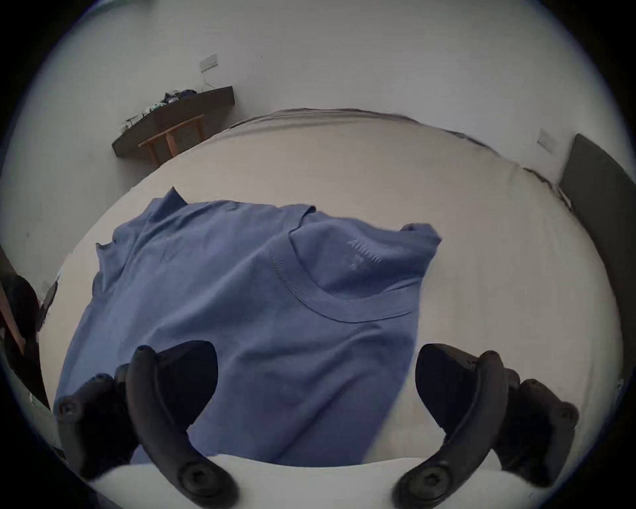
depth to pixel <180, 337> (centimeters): 11.5
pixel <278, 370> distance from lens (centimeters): 10.5
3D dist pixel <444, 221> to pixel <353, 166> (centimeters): 17.0
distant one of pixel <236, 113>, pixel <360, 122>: pixel <236, 113>
